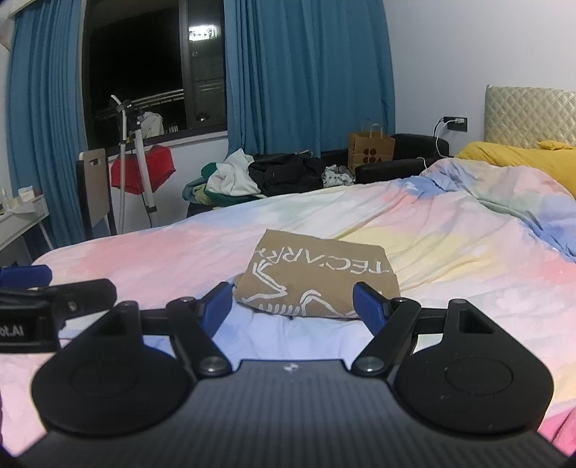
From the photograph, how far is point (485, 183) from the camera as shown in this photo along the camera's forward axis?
0.760 metres

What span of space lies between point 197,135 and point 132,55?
1016 millimetres

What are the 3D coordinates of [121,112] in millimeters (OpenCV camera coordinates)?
(-874, -575, 1066)

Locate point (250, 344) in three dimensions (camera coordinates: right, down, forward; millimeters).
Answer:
(-56, 156, 326)

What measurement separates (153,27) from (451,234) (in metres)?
2.416

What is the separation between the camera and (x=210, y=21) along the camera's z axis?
1521 mm

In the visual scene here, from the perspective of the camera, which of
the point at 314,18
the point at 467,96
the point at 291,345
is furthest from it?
the point at 314,18

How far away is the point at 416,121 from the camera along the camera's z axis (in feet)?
5.577

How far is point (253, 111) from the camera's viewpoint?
5.503ft

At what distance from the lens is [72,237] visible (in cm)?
157.9

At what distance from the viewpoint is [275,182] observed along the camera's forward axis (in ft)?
4.450

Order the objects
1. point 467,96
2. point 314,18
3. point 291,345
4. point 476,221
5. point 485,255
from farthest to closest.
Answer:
point 314,18, point 467,96, point 476,221, point 485,255, point 291,345

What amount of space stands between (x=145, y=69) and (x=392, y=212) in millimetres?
2149

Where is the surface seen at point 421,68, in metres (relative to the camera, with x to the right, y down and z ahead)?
(0.896, -1.103, 1.481)

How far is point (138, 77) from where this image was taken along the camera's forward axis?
167.1 cm

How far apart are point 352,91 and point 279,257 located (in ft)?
5.826

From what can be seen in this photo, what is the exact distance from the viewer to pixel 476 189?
76.2 cm

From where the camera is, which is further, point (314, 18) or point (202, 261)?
point (314, 18)

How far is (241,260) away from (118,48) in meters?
2.262

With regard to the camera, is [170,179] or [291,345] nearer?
[291,345]

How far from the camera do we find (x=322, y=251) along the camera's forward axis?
1.467ft

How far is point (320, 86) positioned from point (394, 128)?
69.6 centimetres
